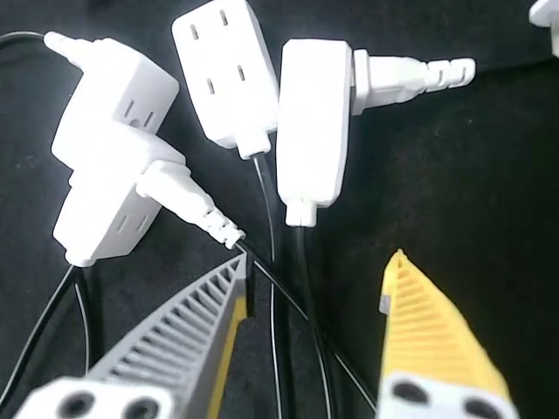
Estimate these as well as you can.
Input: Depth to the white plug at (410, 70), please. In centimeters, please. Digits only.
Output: 12
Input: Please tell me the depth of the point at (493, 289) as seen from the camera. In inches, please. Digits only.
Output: 5
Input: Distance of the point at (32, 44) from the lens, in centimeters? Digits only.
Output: 20
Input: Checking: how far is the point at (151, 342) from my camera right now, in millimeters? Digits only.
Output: 90
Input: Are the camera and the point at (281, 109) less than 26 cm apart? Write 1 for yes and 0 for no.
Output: 1
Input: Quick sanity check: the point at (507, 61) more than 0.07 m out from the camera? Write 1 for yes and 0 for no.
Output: 1
